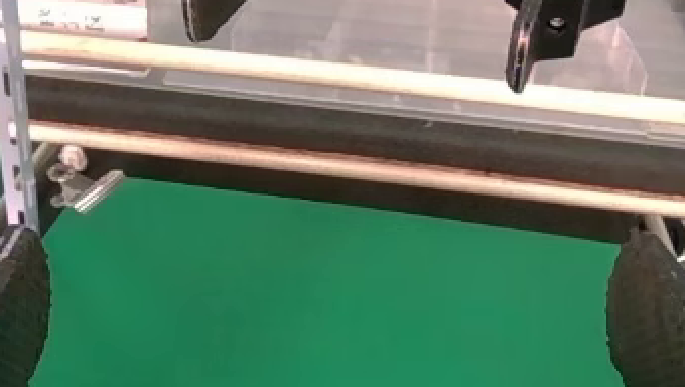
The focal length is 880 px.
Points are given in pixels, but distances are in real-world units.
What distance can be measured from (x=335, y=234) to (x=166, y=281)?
0.159m

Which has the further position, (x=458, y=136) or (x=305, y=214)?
(x=458, y=136)

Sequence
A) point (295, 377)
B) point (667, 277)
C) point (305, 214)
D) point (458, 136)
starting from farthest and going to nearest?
1. point (458, 136)
2. point (305, 214)
3. point (295, 377)
4. point (667, 277)

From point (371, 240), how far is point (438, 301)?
0.304ft

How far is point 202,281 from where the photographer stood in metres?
0.703

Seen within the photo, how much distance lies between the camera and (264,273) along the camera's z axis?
2.355 ft

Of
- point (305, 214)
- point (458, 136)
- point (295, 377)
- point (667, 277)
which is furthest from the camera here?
point (458, 136)

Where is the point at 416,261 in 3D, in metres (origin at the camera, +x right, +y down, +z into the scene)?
(0.061, 0.058, 0.752)

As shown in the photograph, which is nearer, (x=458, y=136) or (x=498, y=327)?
(x=498, y=327)

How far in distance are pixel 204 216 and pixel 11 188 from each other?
6.62 inches

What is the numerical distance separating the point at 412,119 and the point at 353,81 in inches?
3.34

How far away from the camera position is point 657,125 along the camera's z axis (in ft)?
3.300

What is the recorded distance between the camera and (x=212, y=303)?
2.228 ft

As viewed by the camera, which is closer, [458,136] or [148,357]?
[148,357]

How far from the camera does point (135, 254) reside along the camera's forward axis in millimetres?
720

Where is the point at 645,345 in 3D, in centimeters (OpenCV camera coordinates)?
(4.9, 2.5, 14.5)

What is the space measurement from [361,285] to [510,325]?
12.2 cm

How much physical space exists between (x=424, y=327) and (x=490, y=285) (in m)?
0.084

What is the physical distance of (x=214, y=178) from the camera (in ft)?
3.324

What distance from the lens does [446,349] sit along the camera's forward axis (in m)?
0.662

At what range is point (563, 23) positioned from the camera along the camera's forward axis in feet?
0.950

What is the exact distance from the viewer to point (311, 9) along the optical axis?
1167 millimetres

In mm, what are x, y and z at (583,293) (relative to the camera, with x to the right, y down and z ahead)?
(197, 83, 736)
